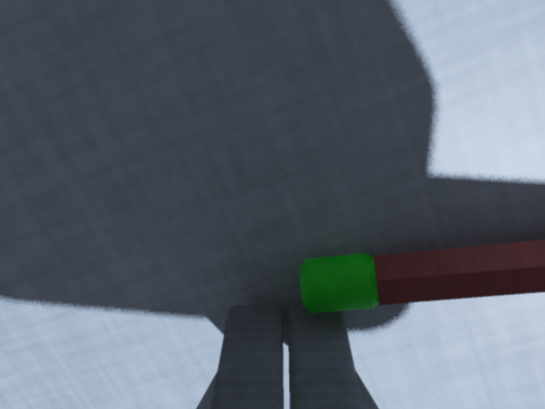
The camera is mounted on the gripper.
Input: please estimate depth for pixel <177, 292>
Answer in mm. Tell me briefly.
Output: Its depth is about 100 mm.
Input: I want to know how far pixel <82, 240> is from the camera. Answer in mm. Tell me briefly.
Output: It's about 98 mm away.
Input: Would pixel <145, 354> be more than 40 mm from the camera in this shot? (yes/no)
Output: yes
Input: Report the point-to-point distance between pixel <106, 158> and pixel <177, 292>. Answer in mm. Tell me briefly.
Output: It's about 30 mm.
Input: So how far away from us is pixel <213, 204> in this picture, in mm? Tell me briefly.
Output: Close to 91 mm.
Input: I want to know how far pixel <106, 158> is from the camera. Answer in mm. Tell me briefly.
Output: I'd say 91 mm.
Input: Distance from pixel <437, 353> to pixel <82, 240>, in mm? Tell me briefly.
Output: Roughly 73 mm in a straight line.
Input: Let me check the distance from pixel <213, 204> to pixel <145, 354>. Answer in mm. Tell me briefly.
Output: 39 mm
